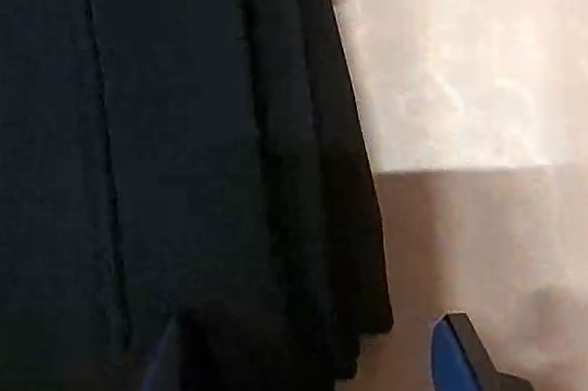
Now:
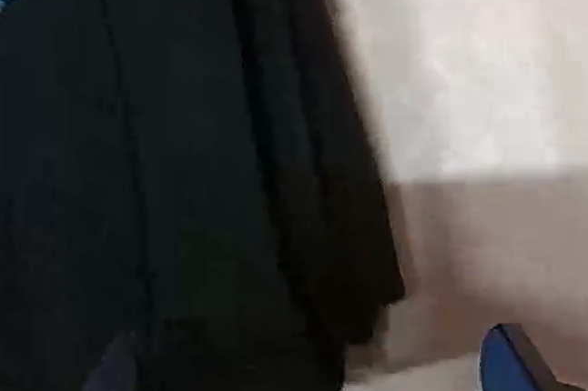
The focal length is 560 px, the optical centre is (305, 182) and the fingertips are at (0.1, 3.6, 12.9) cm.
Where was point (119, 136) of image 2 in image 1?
[95, 113]
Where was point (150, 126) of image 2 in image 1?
[135, 105]
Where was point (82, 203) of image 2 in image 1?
[44, 189]
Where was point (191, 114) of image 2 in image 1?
[187, 95]
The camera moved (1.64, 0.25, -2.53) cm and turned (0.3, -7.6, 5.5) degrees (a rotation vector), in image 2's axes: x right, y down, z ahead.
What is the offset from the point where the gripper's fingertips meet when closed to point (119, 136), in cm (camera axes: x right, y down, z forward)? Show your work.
In image 1: (95, 113)
Lens distortion: too large to triangulate
Depth ≈ 16.2 cm
Right of the camera ≈ -5.6 cm
Down from the camera ≈ -1.4 cm
Offset = (right, down, depth) - fingertips = (-5.6, -1.4, 16.2) - (0.1, 3.6, 12.9) = (-5.7, -5.0, 3.3) cm
Is that point where the fingertips would close? no
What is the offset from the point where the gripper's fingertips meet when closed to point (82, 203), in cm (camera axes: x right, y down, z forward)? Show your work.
In image 1: (44, 189)
Lens distortion: too large to triangulate
Depth ≈ 16.2 cm
Right of the camera ≈ -6.9 cm
Down from the camera ≈ 0.6 cm
Offset = (right, down, depth) - fingertips = (-6.9, 0.6, 16.2) - (0.1, 3.6, 12.9) = (-7.0, -3.0, 3.3) cm
Is that point where the fingertips would close? no
